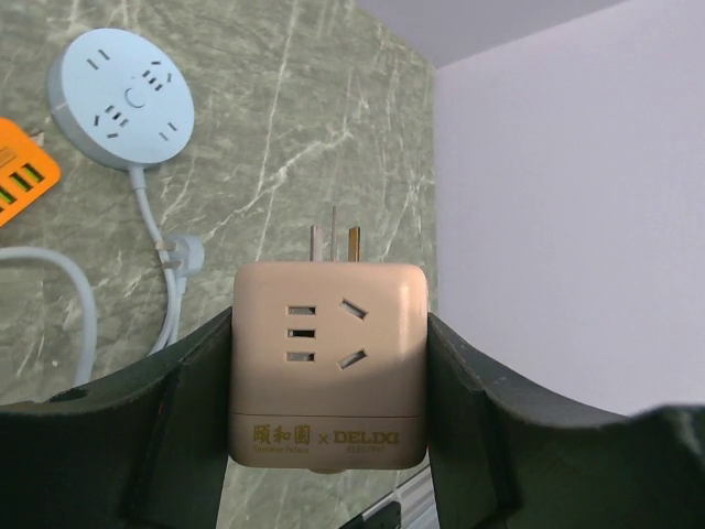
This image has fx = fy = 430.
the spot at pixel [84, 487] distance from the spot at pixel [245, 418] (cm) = 6
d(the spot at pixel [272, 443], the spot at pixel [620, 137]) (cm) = 70
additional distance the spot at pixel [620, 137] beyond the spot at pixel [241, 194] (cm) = 18
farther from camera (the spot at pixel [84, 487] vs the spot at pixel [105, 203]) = spot at pixel [105, 203]
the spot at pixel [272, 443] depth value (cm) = 11
